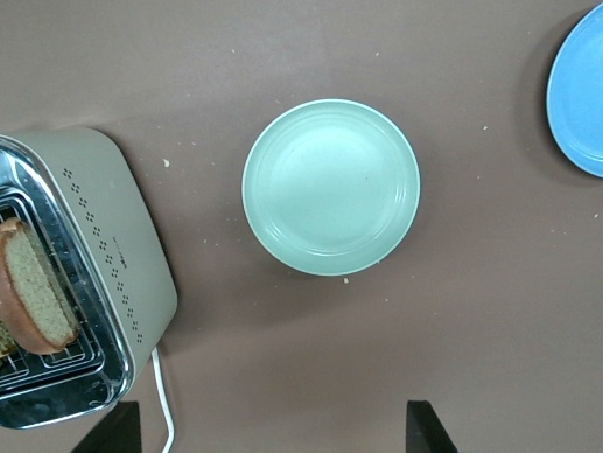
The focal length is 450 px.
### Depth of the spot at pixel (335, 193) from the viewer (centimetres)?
about 52.7 cm

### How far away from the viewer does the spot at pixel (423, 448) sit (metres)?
about 0.123 m

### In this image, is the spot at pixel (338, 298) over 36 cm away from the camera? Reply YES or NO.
YES

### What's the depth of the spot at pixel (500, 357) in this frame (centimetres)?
about 59.1 cm

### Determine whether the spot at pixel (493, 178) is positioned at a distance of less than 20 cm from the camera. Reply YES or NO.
NO

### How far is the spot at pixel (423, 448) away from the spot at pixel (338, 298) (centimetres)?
about 44.6 cm

